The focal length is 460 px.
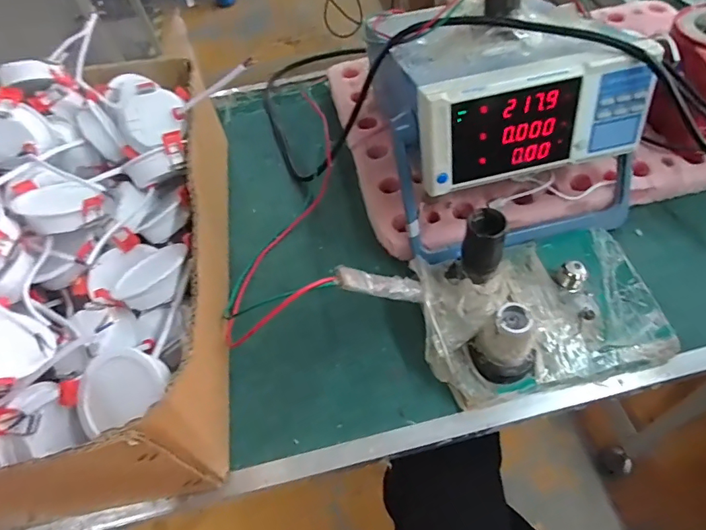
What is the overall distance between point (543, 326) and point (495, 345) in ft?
0.248

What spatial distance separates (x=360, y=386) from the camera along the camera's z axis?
445mm

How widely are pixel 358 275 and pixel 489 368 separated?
14.4cm

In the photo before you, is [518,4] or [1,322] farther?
[518,4]

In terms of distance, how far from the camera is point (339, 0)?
4.636ft

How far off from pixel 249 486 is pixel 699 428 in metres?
1.209

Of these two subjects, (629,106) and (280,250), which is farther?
(280,250)

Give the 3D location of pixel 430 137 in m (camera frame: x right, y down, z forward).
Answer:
(0.069, -0.110, 0.402)

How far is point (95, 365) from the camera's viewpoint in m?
0.346

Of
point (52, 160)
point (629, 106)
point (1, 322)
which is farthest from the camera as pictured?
point (52, 160)

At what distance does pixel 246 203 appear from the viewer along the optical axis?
1.982 feet

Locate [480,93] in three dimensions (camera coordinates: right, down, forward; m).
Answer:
(0.107, -0.143, 0.385)

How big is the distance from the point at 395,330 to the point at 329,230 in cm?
15.9

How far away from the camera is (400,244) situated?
50.7 cm

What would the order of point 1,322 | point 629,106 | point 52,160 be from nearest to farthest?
point 1,322 → point 629,106 → point 52,160

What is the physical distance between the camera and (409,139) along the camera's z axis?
0.440m

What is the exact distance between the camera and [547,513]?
1010mm

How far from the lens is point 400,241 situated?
1.663 ft

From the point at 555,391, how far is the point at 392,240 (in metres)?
0.224

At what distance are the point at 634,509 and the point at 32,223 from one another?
153.6 centimetres

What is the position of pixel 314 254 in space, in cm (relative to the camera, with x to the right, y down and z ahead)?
(-4.5, -1.1, 54.7)

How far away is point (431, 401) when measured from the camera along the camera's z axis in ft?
1.401

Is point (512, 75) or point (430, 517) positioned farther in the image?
point (430, 517)
